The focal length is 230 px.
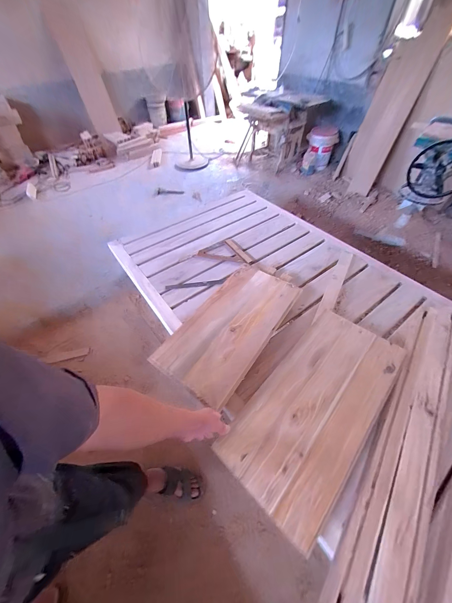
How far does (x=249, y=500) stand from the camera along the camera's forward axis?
0.978 m

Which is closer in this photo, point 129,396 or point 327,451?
point 129,396

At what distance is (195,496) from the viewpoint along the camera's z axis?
3.250 feet

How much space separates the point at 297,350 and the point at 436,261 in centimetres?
179.1

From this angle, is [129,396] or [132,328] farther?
[132,328]

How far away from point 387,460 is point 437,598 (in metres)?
0.231

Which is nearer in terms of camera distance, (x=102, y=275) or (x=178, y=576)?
(x=178, y=576)

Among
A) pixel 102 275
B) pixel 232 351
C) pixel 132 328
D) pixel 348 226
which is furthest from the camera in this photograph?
pixel 348 226

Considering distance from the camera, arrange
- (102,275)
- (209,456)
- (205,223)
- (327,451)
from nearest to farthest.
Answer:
(327,451) → (209,456) → (205,223) → (102,275)

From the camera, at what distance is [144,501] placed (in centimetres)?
94.9

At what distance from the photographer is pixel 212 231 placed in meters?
1.395

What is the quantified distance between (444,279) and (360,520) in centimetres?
197.1

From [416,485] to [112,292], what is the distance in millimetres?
1909

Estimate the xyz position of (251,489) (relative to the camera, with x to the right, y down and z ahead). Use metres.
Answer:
(0.064, 0.471, 0.575)

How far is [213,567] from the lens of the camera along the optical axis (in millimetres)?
878

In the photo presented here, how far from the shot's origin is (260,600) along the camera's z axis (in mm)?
815

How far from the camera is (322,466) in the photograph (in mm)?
596

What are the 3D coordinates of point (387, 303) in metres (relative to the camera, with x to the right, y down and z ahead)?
(0.714, 0.006, 1.010)

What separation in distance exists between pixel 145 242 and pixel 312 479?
4.293 feet

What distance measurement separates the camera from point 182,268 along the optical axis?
3.785 feet

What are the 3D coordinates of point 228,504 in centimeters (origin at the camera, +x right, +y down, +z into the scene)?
(1.0, 86.6, 97.5)

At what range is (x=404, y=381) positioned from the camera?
0.723 m

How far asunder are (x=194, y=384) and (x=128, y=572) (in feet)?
2.628
